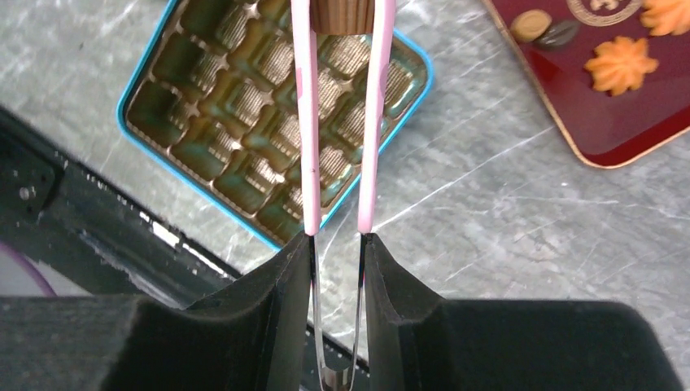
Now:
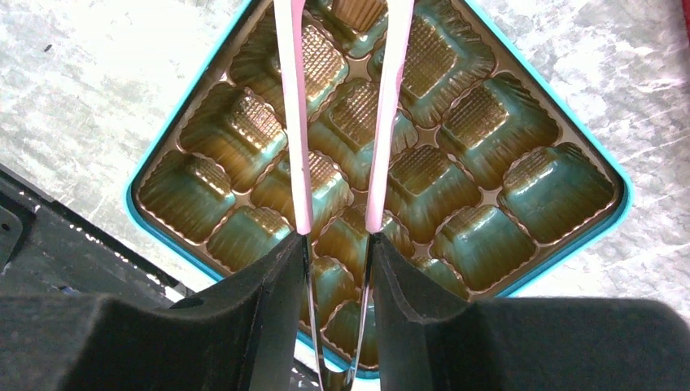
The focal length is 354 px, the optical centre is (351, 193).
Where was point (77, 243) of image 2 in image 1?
[91, 191]
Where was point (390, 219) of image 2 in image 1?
hidden
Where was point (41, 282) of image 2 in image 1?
[63, 227]
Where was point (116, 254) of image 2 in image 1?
[118, 198]
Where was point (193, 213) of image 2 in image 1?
[165, 136]
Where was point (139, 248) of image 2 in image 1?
[134, 191]
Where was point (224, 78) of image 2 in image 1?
[176, 28]
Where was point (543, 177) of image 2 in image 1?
[407, 91]
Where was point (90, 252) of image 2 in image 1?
[99, 198]
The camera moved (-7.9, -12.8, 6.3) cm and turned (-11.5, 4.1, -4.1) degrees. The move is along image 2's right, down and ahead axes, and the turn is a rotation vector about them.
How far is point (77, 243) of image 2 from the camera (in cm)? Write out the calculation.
In image 1: (91, 191)
Lens distortion: small
With the camera's turn undone = (91, 191) rotated by (11.5, -4.1, 4.1) degrees = (45, 95)
Disparity in y = 95 - 243 = -148 px
Pixels from centre = 95 - 193 = -98 px
Depth = (focal length * move down - pixels from centre * move ahead) / disparity = (354 * (-12.8) - (-98) * 6.3) / (-148) = (-4531.2 - (-617.4)) / (-148) = -3913.8 / (-148) = 26.4 cm
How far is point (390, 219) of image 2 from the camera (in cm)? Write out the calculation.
In image 1: hidden, so can't triangulate
Estimated depth: about 21.2 cm
